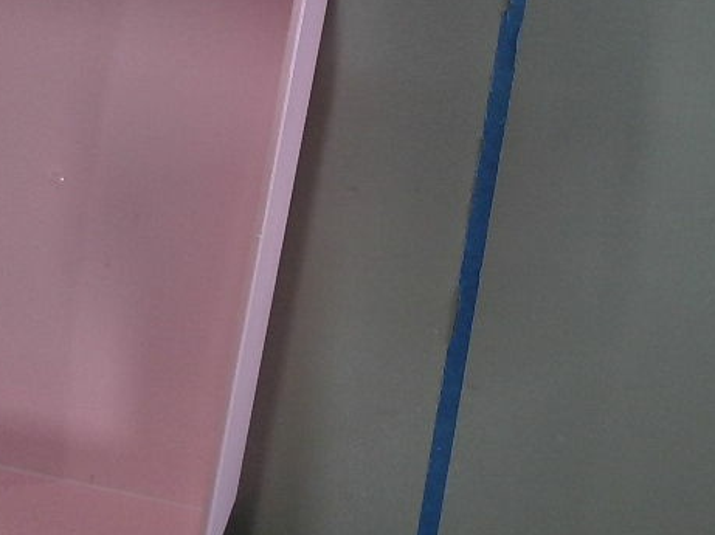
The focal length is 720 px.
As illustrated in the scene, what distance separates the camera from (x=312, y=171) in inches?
13.69

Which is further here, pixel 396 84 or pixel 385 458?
pixel 385 458

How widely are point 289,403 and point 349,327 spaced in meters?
0.049

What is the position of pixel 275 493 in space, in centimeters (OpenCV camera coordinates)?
(-4.1, 11.3, 36.8)

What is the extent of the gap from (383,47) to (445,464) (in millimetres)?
207

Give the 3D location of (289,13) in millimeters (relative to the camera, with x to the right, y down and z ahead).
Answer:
(-33, -122, 338)

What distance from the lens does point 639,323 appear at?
1.136 ft

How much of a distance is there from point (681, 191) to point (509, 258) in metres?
0.088

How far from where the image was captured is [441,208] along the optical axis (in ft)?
1.136

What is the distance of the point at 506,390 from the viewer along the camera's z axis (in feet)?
1.163

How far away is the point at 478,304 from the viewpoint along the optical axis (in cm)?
35.1

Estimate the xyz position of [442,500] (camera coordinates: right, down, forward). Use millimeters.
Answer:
(42, 115, 363)

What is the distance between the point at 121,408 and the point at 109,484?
0.131 feet

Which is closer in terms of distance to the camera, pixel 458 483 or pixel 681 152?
pixel 681 152

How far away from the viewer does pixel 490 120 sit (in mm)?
340

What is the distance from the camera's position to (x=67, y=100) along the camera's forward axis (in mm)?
350

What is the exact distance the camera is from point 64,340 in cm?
36.4

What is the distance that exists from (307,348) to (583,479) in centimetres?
15.1

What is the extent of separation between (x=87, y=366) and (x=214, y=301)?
0.073 m

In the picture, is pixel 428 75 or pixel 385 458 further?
pixel 385 458

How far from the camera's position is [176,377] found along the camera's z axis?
36.3 cm
